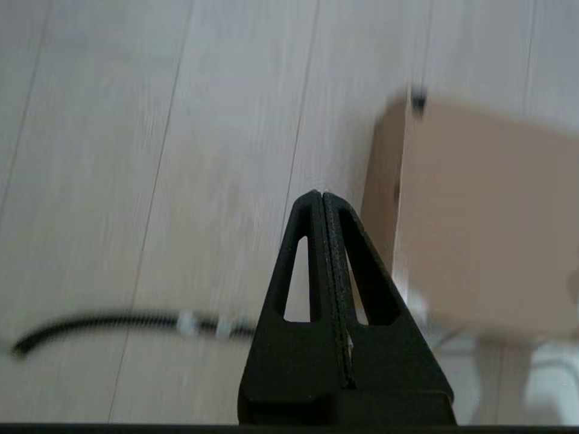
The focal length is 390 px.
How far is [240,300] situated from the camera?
2.037 feet

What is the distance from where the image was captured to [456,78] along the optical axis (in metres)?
0.716

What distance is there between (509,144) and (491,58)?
25.2cm

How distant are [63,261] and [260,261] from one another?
0.300m

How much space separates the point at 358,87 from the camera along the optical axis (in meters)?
0.684

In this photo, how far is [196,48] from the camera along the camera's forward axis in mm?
645

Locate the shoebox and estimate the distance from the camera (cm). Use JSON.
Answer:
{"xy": [499, 222], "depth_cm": 54.4}

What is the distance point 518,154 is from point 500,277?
18.9 centimetres

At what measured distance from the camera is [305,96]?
66.7 centimetres

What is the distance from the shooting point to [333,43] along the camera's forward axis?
68.3 cm

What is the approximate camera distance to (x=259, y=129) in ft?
2.134

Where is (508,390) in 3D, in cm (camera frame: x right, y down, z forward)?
(38.1, 30.2, 67.1)

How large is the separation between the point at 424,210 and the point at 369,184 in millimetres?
139

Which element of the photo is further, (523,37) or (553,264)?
(523,37)

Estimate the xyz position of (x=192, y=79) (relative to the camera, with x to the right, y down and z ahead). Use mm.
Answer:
(-160, -224, 640)

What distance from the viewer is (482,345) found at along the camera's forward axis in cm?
66.9
